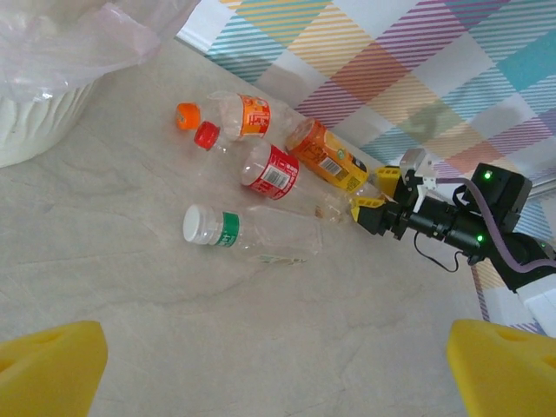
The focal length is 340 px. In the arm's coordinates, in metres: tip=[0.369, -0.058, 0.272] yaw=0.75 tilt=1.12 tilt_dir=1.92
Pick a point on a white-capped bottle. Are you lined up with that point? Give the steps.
White-capped bottle: pixel (261, 234)
Spot straight below the gripper: (71, 380)
Gap right in the image ≈ 0.139 m
Gap up in the image ≈ 0.145 m
Image right, in the arm's axes = (cos(yaw), sin(yaw)) = (cos(0.75), sin(0.75)) = (0.732, 0.682)
Image up, in the arm's axes = (-sin(yaw), cos(yaw)) = (-0.682, 0.732)
Move = gap right × image right + gap up × image up = 0.139 × (0.732, 0.682) + 0.145 × (-0.682, 0.732) = (0.003, 0.201) m
New position = tip + move = (0.369, -0.058) + (0.003, 0.201) = (0.372, 0.143) m
Distance to move = √(0.003² + 0.201²) = 0.201 m
Lined up (within 0.02 m)? 0.201 ≥ 0.02, so no
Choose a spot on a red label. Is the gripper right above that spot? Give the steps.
Red label: pixel (274, 182)
Spot straight below the gripper: (71, 380)
Gap right in the image ≈ 0.157 m
Gap up in the image ≈ 0.219 m
Image right, in the arm's axes = (cos(yaw), sin(yaw)) = (cos(0.75), sin(0.75)) = (0.732, 0.682)
Image up, in the arm's axes = (-sin(yaw), cos(yaw)) = (-0.682, 0.732)
Move = gap right × image right + gap up × image up = 0.157 × (0.732, 0.682) + 0.219 × (-0.682, 0.732) = (-0.034, 0.267) m
New position = tip + move = (0.369, -0.058) + (-0.034, 0.267) = (0.335, 0.209) m
Distance to move = √((-0.034)² + 0.267²) = 0.269 m
Lined up (within 0.02 m)? 0.269 ≥ 0.02, so no
